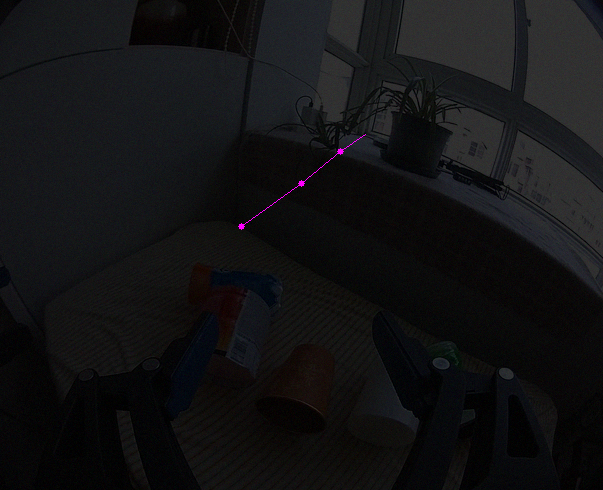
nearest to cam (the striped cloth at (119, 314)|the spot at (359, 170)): striped cloth at (119, 314)
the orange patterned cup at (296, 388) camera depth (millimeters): 189
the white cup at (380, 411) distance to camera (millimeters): 173
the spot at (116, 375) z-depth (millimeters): 61
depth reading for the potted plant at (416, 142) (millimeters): 431
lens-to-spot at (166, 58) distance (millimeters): 312
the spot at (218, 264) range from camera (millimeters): 408
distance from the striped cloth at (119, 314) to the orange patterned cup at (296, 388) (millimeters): 267
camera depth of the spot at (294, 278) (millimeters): 411
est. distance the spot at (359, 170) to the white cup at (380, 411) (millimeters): 385
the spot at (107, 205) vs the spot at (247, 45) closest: spot at (107, 205)
